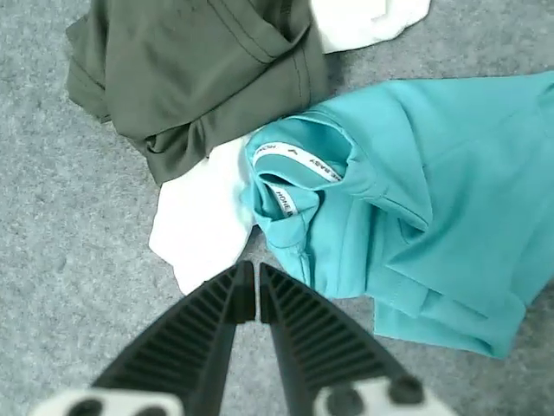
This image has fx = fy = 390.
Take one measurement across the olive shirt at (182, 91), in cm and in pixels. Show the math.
True span ~ 16.7 cm
Endpoints: (68, 91), (326, 91)
Span in the image = 326 - 68 = 258 px
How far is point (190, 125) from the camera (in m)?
0.23
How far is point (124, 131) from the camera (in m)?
0.24
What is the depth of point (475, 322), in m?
0.23
